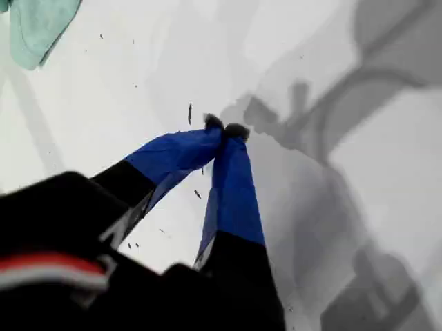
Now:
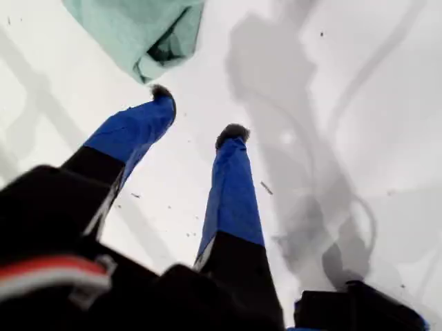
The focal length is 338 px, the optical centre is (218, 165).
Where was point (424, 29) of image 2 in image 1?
out of view
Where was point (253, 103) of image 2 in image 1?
[194, 58]
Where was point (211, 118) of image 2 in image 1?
[144, 87]
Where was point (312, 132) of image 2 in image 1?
[276, 99]
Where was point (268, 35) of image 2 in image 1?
out of view
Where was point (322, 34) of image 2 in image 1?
out of view
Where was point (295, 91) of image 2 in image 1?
[250, 29]
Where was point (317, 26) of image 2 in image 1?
out of view
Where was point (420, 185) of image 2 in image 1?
out of view
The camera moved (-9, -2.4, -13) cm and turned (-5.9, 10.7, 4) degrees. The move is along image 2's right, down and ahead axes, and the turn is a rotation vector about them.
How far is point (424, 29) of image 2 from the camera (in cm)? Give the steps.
Same point in image 1: out of view, so can't triangulate
Depth by eye ≈ 25.3 cm
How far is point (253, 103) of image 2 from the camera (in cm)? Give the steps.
Same point in image 1: (194, 58)
Lens distortion: small
With the camera's turn undone = (194, 58) rotated by (5.9, -10.7, -4) degrees = (117, 18)
Parallax in x = 117 - 253 = -136 px
Pixels from centre = 117 - 218 = -101 px
Depth = (focal length × move right - pixels from centre × move ahead) / parallax = (338 × (-9) - (-101) × (-13)) / (-136) = (-3042 - 1313) / (-136) = -4355 / (-136) = 32.0 cm
